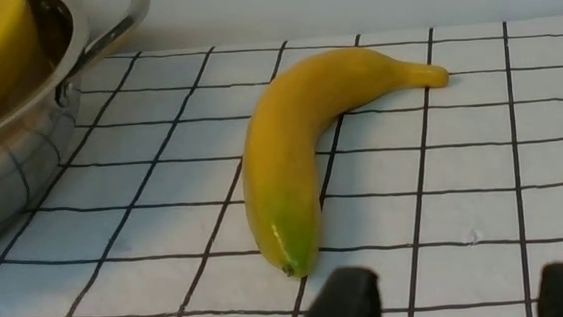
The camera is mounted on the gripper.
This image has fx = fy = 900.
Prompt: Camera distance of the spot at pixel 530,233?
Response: About 15.1 inches.

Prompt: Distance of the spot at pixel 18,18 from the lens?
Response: About 17.6 inches.

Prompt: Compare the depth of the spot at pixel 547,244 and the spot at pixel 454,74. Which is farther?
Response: The spot at pixel 454,74.

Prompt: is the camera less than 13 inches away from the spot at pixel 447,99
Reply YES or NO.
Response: NO.

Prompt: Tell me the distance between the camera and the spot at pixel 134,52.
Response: About 23.7 inches.

